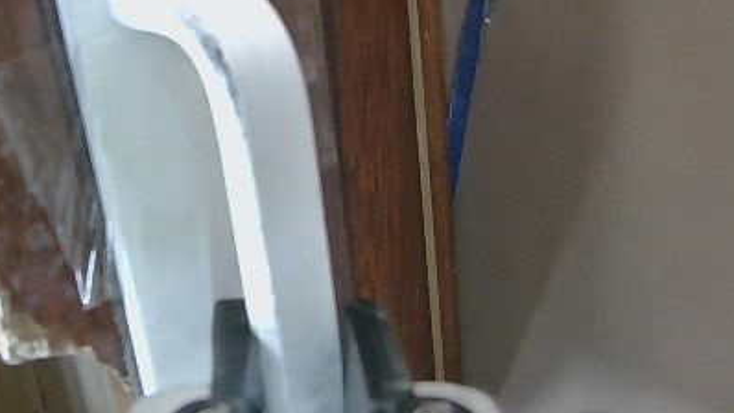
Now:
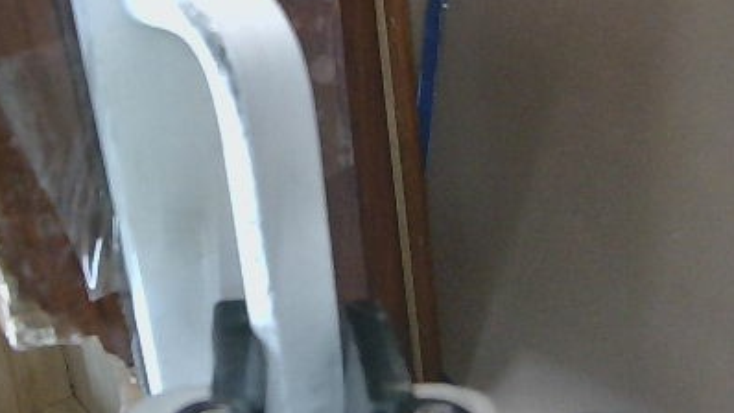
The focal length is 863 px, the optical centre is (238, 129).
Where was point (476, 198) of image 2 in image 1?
[513, 221]
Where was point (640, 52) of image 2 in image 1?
[718, 78]
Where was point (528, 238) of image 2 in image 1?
[571, 265]
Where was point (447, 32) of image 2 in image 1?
[487, 48]
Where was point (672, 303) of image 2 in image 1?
out of view
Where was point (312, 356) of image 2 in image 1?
moved
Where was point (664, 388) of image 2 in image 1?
out of view
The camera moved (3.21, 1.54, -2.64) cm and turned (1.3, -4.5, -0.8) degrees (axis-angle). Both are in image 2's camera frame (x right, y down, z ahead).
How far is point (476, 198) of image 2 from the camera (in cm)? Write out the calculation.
Match in image 1: (513, 221)
Lens distortion: small
With the camera's turn undone = (513, 221) rotated by (-1.3, 4.5, 0.8) degrees = (589, 248)
Parallax in x = 589 - 476 = 113 px
Pixels from centre = 589 - 238 = 351 px
Depth = (focal length * move right - pixels from centre * move ahead) / parallax = (863 * 3.21 - 351 * (-2.64)) / 113 = (2770.23 - (-926.64)) / 113 = 3696.87 / 113 = 32.7 cm
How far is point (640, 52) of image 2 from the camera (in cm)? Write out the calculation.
Match in image 1: (718, 78)
Lens distortion: small
With the camera's turn undone = (718, 78) rotated by (-1.3, 4.5, 0.8) degrees = (811, 103)
Parallax in x = 811 - 640 = 171 px
Pixels from centre = 811 - 238 = 573 px
Depth = (focal length * move right - pixels from centre * move ahead) / parallax = (863 * 3.21 - 573 * (-2.64)) / 171 = (2770.23 - (-1512.72)) / 171 = 4282.95 / 171 = 25.0 cm
